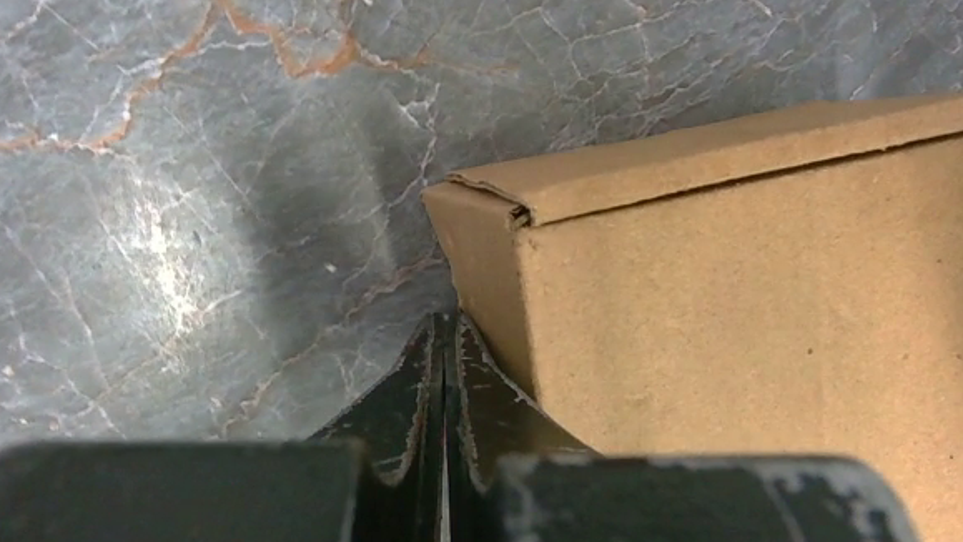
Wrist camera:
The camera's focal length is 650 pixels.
**Let me know the depth of the plain brown cardboard box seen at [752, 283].**
approximately 110 mm

**How far is the fingertip position from the box lid?**
approximately 63 mm

**Compute the lateral displacement of the plain brown cardboard box from the center of the fingertips.**
right 53 mm

